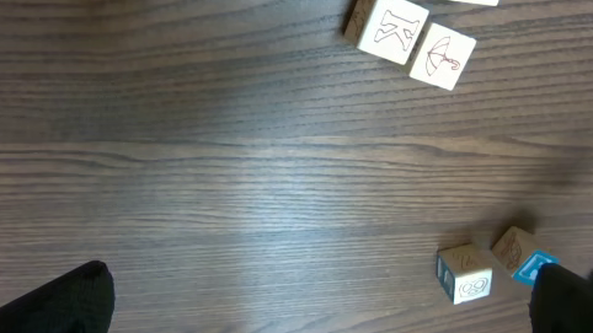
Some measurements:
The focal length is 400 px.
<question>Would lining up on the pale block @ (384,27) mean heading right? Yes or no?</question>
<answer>Yes.</answer>
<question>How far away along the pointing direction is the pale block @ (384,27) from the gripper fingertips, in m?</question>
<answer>0.135</answer>
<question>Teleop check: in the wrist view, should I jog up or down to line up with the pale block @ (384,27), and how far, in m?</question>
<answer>up 0.036</answer>
